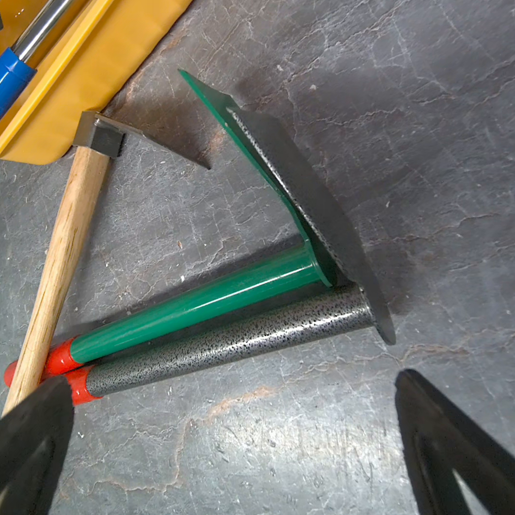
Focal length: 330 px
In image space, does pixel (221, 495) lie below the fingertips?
Yes.
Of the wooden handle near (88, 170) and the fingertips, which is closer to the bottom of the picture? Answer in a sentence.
The fingertips are closer to the bottom edge than the wooden handle near (88, 170).
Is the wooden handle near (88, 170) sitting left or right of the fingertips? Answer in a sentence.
The side of the gripper that the wooden handle near (88, 170) is on is the left.
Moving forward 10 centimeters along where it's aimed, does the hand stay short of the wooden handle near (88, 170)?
Yes
